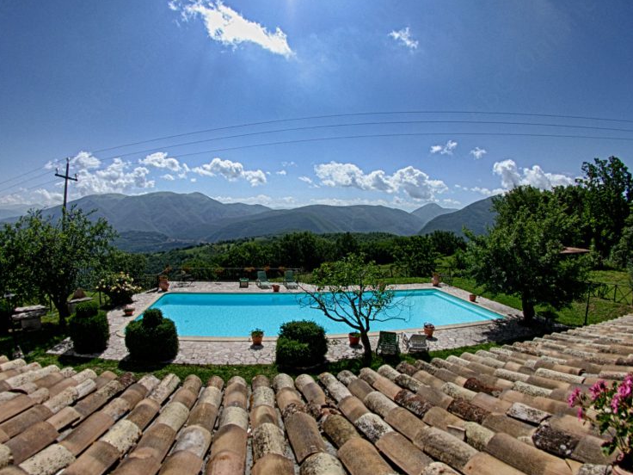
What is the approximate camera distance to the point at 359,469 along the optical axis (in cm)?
250

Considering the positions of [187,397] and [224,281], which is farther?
[224,281]

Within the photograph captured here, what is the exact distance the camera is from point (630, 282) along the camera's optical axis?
1763 cm

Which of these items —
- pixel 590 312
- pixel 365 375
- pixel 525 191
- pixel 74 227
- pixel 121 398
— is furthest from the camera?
pixel 525 191

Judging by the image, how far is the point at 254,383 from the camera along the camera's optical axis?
512 centimetres

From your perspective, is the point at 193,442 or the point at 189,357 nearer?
the point at 193,442

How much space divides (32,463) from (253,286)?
18.3 m

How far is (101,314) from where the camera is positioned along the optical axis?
10.9m

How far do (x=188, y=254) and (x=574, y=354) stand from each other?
65.8 metres

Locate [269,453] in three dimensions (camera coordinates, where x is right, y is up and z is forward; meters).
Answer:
(-0.39, -1.76, 2.69)

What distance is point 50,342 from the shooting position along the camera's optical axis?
36.8 feet

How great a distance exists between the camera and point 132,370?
29.9 ft

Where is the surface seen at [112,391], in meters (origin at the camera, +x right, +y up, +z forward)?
(-2.50, -1.89, 3.97)

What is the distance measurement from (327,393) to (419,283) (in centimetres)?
1853

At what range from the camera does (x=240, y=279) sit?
22.1m

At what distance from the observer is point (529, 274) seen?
1269cm

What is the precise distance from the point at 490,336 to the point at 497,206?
27.0 meters

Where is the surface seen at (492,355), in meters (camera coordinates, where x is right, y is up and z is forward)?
(3.25, -2.23, 6.49)

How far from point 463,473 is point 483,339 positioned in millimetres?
11555

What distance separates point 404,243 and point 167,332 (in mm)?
28560

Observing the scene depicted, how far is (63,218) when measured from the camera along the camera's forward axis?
12841 millimetres

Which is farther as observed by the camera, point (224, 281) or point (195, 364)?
point (224, 281)

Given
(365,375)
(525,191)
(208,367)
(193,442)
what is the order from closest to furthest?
(193,442) < (365,375) < (208,367) < (525,191)
